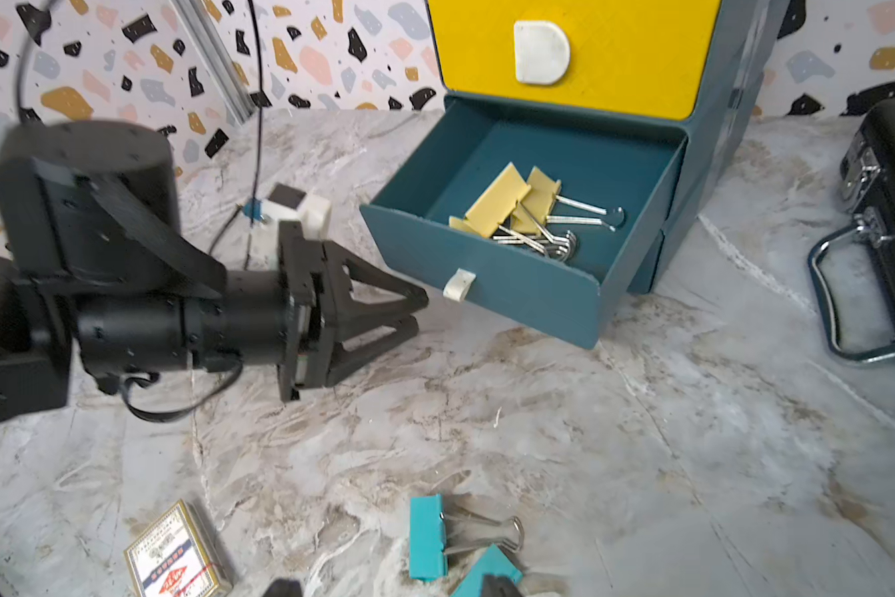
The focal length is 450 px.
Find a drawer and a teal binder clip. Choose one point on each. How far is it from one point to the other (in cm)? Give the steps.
Drawer: pixel (635, 25), depth ≈ 24.3 cm
Teal binder clip: pixel (434, 545), depth ≈ 30.4 cm
Gap in the image plane ≈ 30.6 cm
Depth gap = 30.4 − 24.3 = 6.1 cm
Total distance = √(gap in the image plane² + depth gap²) = √(30.6² + 6.1²) = 31.2 cm
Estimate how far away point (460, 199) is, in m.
0.388
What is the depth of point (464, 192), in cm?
39.1
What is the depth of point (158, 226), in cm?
21.1
